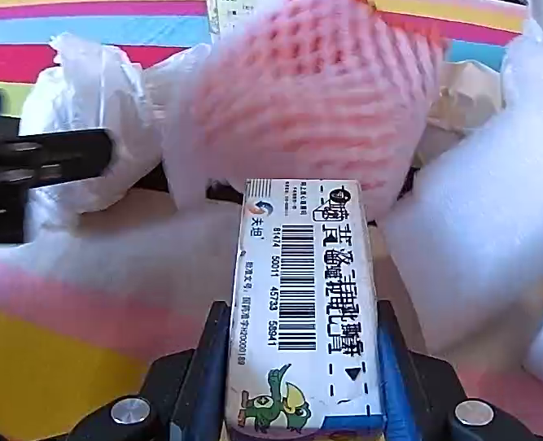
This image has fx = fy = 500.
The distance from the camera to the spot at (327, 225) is 13.2 cm.
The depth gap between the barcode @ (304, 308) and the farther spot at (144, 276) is 8.2 cm.
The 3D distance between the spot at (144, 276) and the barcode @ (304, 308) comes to 10.1 cm.
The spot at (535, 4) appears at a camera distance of 18.7 cm.
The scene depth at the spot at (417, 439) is 7.5 cm.
